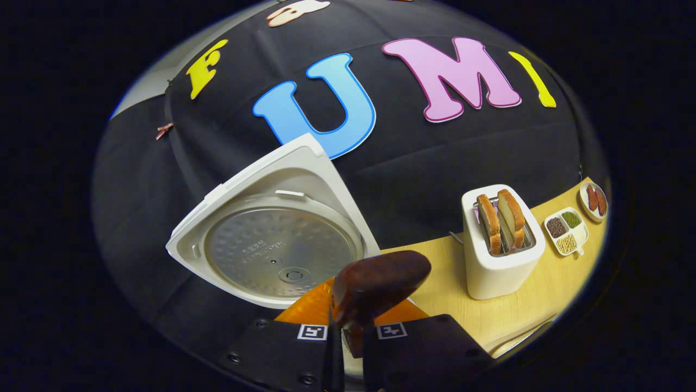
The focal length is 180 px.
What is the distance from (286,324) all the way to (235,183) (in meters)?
0.12

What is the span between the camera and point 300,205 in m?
0.15

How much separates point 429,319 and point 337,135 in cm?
43.6

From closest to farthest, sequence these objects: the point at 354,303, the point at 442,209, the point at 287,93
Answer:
1. the point at 354,303
2. the point at 287,93
3. the point at 442,209

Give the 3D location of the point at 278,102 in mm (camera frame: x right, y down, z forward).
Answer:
(-189, -298, 371)

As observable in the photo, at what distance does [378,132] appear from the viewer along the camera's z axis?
395 millimetres

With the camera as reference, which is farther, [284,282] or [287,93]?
[287,93]

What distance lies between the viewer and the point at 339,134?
0.41 meters

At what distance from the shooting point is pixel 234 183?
11.9 centimetres

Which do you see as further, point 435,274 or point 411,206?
point 411,206

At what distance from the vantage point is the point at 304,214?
0.521 ft

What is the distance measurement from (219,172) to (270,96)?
30.5 centimetres

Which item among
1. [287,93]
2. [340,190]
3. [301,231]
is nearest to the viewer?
[340,190]

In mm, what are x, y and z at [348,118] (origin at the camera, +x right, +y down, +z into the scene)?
(-1, -227, 385)

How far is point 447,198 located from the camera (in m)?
0.45

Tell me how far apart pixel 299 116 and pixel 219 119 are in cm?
27.0

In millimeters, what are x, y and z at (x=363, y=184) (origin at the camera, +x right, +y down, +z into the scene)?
(40, -48, 472)

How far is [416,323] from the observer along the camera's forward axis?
0.197 feet

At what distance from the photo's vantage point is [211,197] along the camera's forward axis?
120mm

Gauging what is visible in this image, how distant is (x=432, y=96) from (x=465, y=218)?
1.086 ft

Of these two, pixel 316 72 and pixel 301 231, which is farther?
pixel 316 72

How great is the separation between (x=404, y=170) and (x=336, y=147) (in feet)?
0.61

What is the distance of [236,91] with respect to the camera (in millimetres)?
345
